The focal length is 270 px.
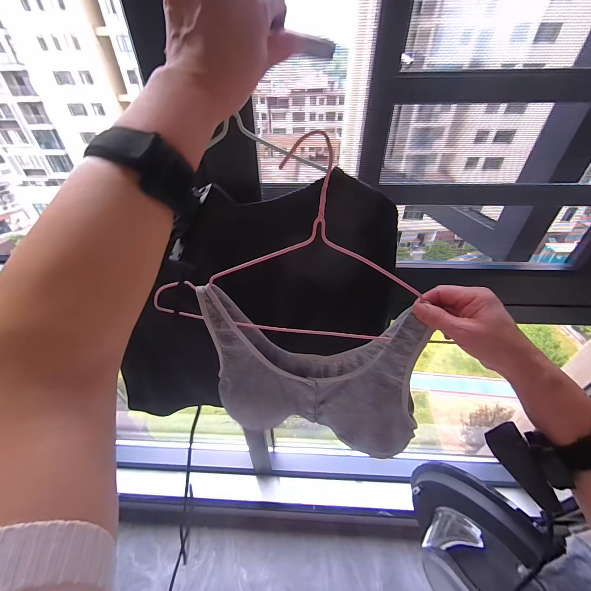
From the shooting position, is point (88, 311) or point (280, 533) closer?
point (88, 311)

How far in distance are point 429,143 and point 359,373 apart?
602 millimetres

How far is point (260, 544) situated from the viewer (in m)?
1.054

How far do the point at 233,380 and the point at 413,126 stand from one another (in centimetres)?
70.1

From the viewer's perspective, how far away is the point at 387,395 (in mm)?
361

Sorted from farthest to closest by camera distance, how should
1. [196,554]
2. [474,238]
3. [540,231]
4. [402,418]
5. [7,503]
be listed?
1. [196,554]
2. [474,238]
3. [540,231]
4. [402,418]
5. [7,503]

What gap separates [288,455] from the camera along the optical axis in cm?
108.5

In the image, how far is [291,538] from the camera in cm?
107.5

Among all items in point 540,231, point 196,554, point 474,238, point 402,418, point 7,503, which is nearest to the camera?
point 7,503

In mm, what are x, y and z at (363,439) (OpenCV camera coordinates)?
(105, 222, 415)

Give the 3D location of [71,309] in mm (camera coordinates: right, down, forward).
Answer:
(-115, 7, 138)

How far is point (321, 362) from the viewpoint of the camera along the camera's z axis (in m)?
0.400

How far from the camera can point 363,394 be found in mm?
378

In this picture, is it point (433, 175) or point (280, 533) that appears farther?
point (280, 533)

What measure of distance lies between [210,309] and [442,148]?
660mm

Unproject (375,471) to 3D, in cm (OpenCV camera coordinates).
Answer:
(29.2, 63.7, 97.6)

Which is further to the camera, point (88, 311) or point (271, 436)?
point (271, 436)

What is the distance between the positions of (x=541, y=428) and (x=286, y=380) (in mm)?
288

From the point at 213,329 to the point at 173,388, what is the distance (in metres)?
0.271

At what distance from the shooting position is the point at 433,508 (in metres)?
0.793

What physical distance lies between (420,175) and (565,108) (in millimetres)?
286

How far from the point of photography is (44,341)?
13.0 cm

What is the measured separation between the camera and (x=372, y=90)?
35.0cm
